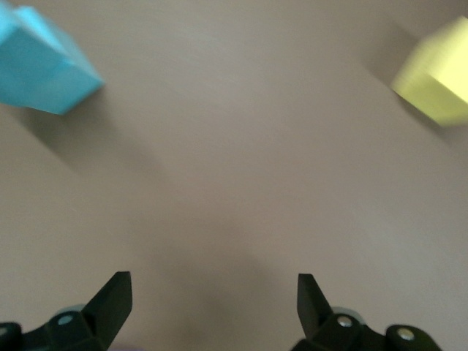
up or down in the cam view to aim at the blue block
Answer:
up
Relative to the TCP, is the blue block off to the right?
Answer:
no
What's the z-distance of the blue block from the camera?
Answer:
0.245 meters
